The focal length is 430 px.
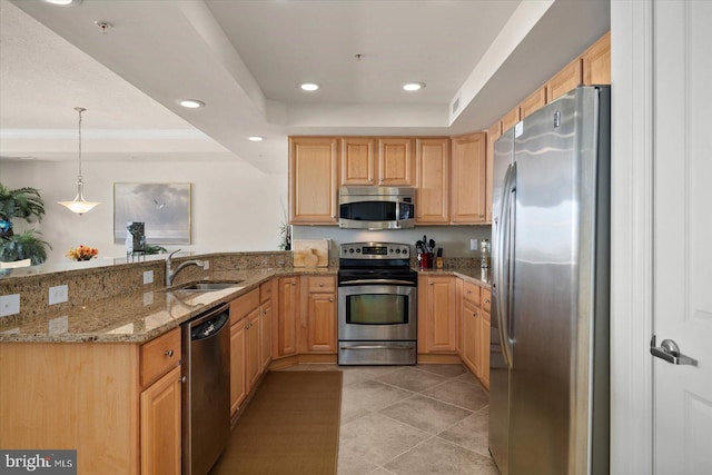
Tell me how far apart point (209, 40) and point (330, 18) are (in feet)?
2.28

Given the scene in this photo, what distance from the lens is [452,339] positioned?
410 centimetres

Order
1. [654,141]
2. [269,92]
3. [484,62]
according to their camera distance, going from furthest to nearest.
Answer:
1. [269,92]
2. [484,62]
3. [654,141]

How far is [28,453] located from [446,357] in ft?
11.0

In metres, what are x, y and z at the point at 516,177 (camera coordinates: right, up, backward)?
(0.74, 0.28, -1.96)

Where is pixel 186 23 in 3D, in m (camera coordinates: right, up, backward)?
(-0.81, 1.02, -2.03)

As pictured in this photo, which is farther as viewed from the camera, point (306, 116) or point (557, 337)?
point (306, 116)

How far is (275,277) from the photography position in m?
3.97

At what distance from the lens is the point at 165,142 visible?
6055 mm

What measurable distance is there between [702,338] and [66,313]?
240 centimetres

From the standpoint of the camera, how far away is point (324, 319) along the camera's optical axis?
4.12 metres

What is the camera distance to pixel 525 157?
1.87 meters

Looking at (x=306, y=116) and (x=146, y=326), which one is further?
(x=306, y=116)

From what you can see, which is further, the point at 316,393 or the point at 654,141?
the point at 316,393

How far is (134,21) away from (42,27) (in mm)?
1589

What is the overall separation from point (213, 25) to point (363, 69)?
3.94 feet

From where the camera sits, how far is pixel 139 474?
1549mm

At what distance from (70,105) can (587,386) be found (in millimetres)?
5495

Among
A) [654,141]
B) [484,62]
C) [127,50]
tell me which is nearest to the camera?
[654,141]

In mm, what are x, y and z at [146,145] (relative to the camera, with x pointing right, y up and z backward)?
(-2975, 1310, -6051)

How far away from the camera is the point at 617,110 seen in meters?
1.46

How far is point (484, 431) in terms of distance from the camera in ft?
8.93

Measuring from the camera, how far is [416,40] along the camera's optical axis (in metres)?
2.75
